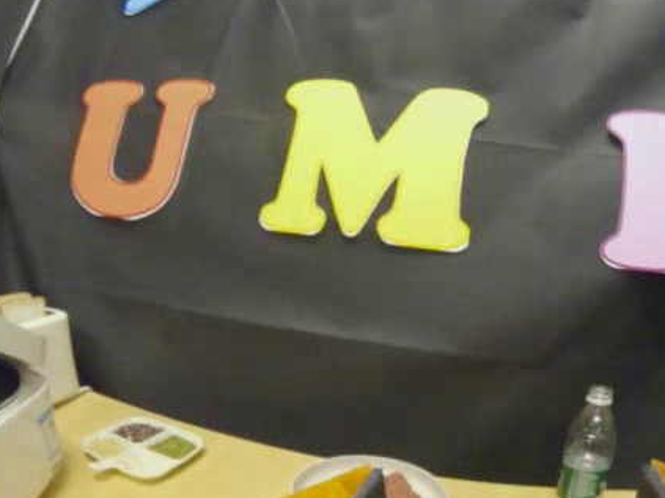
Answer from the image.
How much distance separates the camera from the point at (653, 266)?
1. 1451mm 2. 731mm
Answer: 2. 731mm
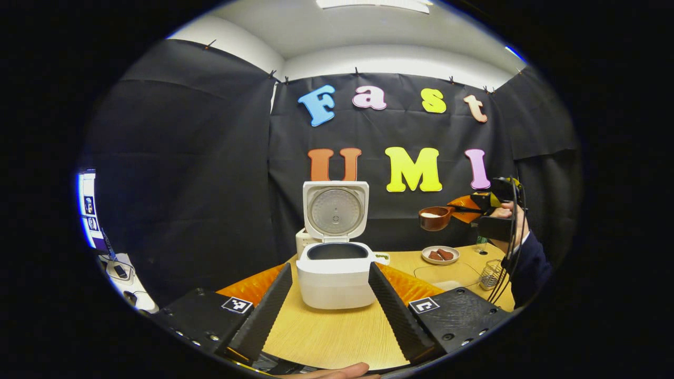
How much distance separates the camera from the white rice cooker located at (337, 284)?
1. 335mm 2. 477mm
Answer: 1. 335mm
